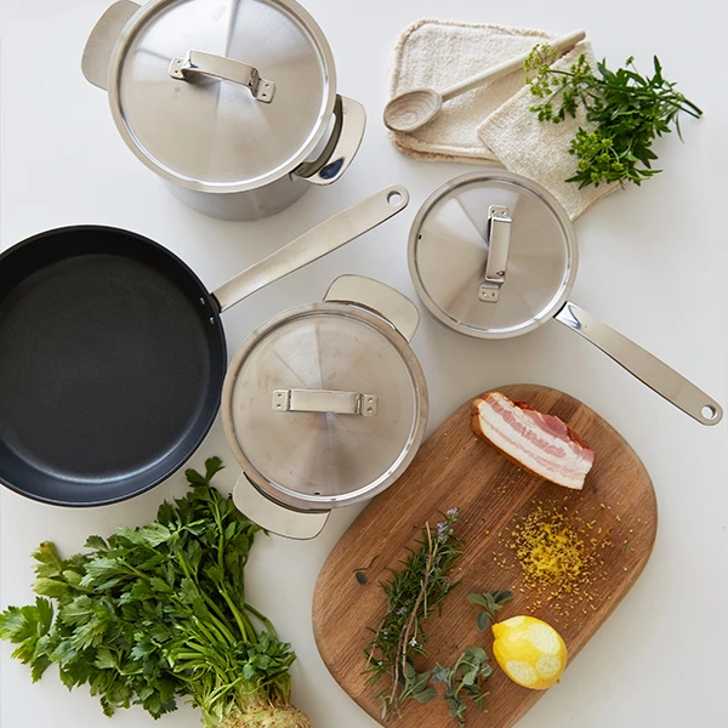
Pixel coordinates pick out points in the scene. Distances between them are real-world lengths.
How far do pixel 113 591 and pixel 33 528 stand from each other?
0.56ft

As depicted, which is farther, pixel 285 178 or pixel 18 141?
pixel 18 141

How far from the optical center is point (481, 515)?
1077mm

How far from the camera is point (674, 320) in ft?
3.71

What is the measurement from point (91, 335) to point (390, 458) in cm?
48

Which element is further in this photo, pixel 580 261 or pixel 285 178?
pixel 580 261

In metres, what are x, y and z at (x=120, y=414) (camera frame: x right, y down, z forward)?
(-0.36, 0.07, 1.07)

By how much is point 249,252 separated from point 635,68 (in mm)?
658

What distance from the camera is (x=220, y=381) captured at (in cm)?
103

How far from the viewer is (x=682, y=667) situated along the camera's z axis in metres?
1.12

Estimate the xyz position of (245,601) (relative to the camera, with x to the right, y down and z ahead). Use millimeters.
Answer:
(-179, 360, 1108)

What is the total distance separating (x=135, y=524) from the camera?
3.64 feet

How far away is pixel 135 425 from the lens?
3.51 feet

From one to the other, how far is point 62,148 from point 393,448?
0.69 metres

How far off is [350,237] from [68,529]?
2.03 feet

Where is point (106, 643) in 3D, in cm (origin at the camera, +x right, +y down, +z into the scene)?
(-36, 39, 103)

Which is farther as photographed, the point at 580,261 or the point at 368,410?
the point at 580,261

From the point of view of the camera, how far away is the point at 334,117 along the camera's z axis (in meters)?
0.95

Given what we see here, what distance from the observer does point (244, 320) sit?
1.11m

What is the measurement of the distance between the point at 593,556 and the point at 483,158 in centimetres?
61

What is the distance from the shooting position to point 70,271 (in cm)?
109
